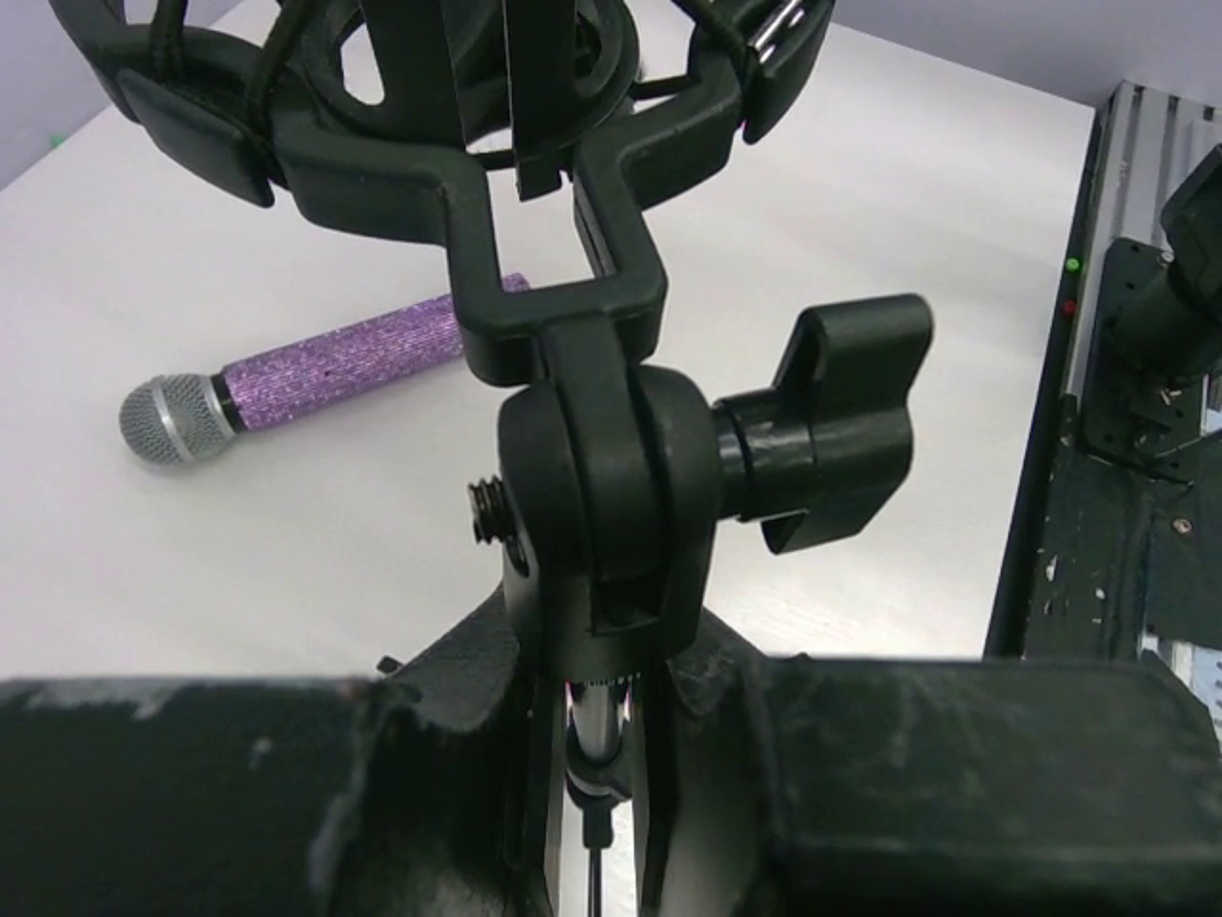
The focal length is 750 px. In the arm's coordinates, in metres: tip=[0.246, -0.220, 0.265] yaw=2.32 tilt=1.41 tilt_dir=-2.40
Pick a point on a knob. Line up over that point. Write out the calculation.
Knob: pixel (816, 447)
Spot straight below the gripper: (595, 554)
Error right in the image ≈ 0.021 m
Error up in the image ≈ -0.020 m (measured parallel to the ground, though from here the point appears above the landing spot)
Image right, in the arm's axes = (cos(yaw), sin(yaw)) = (cos(2.32), sin(2.32)) = (-0.681, 0.732)
Image up, in the arm's axes = (-sin(yaw), cos(yaw)) = (-0.732, -0.681)
Move = error right × image right + error up × image up = 0.021 × (-0.681, 0.732) + (-0.020) × (-0.732, -0.681) = (0.000, 0.029) m
New position = tip + move = (0.246, -0.220) + (0.000, 0.029) = (0.246, -0.191) m
Length of the move = √(0.000² + 0.029²) = 0.029 m
Lined up already (within 0.02 m)? 0.029 ≥ 0.02, so no
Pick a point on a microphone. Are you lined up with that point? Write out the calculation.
Microphone: pixel (180, 419)
Spot straight below the gripper: (595, 554)
Error right in the image ≈ -0.214 m
Error up in the image ≈ 0.159 m
Image right, in the arm's axes = (cos(yaw), sin(yaw)) = (cos(2.32), sin(2.32)) = (-0.681, 0.732)
Image up, in the arm's axes = (-sin(yaw), cos(yaw)) = (-0.732, -0.681)
Move = error right × image right + error up × image up = -0.214 × (-0.681, 0.732) + 0.159 × (-0.732, -0.681) = (0.029, -0.265) m
New position = tip + move = (0.246, -0.220) + (0.029, -0.265) = (0.275, -0.485) m
Length of the move = √(0.029² + (-0.265)²) = 0.267 m
Lined up (within 0.02 m)? 0.267 ≥ 0.02, so no
